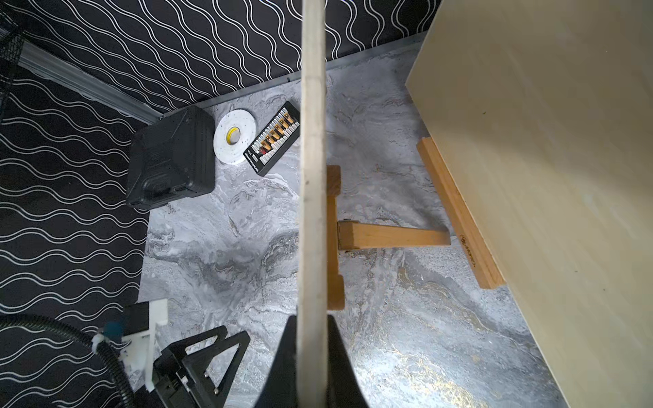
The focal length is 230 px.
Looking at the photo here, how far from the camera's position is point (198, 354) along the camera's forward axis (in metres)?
0.26

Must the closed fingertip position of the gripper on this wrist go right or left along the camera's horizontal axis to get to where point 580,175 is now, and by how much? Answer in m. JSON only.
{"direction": "right", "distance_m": 0.187}

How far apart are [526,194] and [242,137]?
488mm

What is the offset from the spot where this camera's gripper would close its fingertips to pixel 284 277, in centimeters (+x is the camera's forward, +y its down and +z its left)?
(32.9, 8.3, 6.1)

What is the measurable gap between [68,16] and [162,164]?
0.28 metres

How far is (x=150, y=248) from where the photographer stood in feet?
1.88

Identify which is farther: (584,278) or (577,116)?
(584,278)

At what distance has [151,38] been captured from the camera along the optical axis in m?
0.46

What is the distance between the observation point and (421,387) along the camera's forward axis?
31.6 cm

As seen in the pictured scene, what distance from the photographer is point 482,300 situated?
12.13 inches

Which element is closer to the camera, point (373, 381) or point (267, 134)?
point (373, 381)

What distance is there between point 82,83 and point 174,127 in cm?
24.1

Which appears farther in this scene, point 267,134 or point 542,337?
point 267,134

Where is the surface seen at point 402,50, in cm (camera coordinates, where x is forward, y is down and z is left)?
(41.9, -25.5, -15.8)

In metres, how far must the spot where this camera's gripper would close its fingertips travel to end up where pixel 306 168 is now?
0.07

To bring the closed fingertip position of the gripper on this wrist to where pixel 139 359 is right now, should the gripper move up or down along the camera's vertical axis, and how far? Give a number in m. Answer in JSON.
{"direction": "down", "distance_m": 0.117}

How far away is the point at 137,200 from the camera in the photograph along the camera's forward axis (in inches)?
20.93

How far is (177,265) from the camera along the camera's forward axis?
0.53 meters

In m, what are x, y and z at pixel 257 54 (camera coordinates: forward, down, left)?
(0.487, -0.290, 0.126)

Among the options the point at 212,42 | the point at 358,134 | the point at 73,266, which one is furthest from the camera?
the point at 73,266

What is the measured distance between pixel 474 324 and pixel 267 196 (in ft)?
1.28

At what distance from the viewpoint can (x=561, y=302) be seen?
7.98 inches

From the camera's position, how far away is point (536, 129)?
0.597 ft

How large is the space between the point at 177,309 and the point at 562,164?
642 mm

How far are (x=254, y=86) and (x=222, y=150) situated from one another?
168 millimetres

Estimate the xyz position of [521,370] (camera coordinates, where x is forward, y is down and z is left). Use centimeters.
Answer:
(28.1, 19.5, -25.3)

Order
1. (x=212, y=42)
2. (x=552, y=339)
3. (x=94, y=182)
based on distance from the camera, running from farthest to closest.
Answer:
(x=94, y=182)
(x=212, y=42)
(x=552, y=339)
